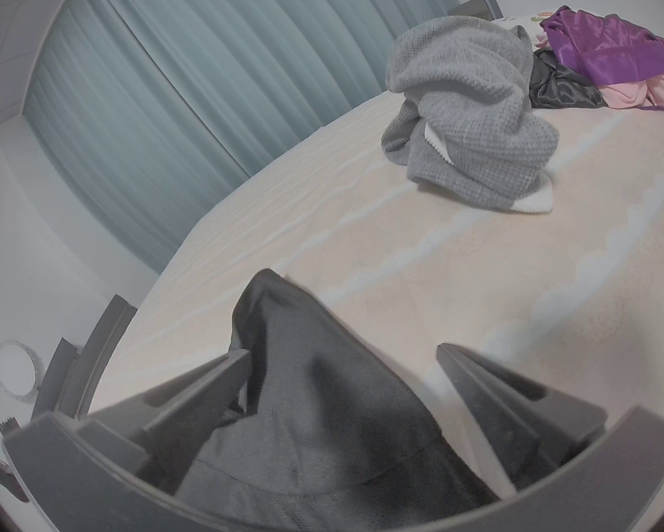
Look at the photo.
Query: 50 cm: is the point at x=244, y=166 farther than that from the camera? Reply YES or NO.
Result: YES
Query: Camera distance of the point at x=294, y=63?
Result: 83.2 cm
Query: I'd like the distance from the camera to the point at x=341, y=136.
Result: 47.8 cm
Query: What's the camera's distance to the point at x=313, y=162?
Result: 43.6 cm
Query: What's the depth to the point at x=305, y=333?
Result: 12.7 cm
